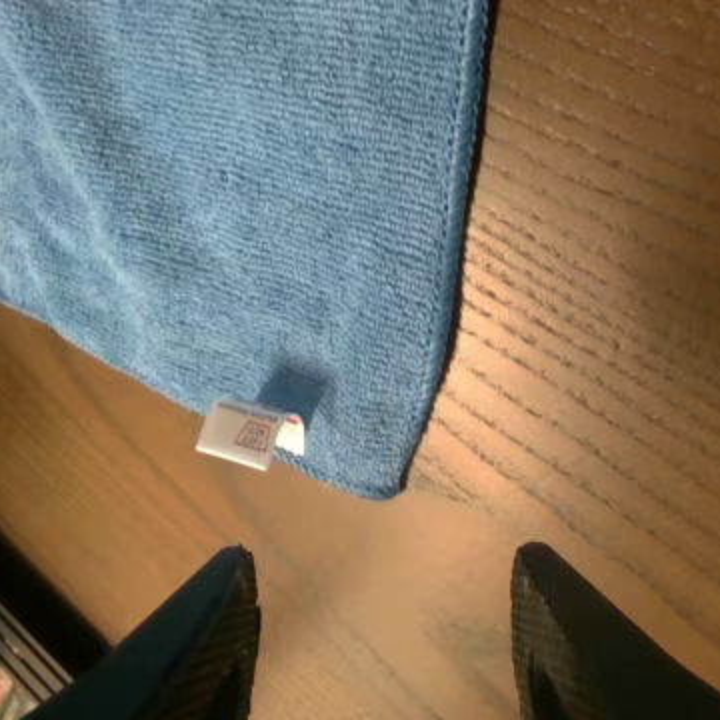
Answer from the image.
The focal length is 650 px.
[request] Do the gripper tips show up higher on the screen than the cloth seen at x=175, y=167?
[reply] No.
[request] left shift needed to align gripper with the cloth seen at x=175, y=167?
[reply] Yes.
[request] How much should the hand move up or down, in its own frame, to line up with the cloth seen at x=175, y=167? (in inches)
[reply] Up 1.8 in.
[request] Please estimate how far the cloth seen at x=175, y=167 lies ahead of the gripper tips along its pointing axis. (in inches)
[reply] Approximately 4.3 in.
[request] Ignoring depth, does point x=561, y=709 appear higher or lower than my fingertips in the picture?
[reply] Lower.
